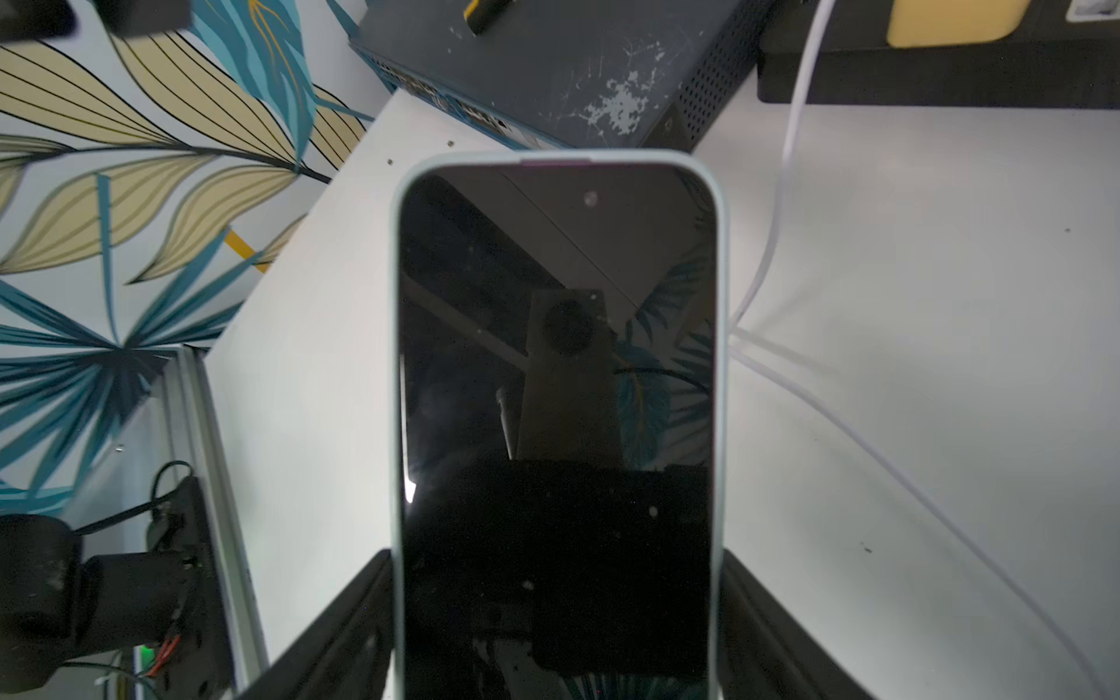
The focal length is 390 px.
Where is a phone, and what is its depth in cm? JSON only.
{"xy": [557, 489], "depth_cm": 8.3}
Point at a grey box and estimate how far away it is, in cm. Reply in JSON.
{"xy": [581, 74], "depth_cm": 24.4}
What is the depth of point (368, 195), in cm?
41.2
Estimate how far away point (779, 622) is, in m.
0.070
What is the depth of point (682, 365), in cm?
8.3
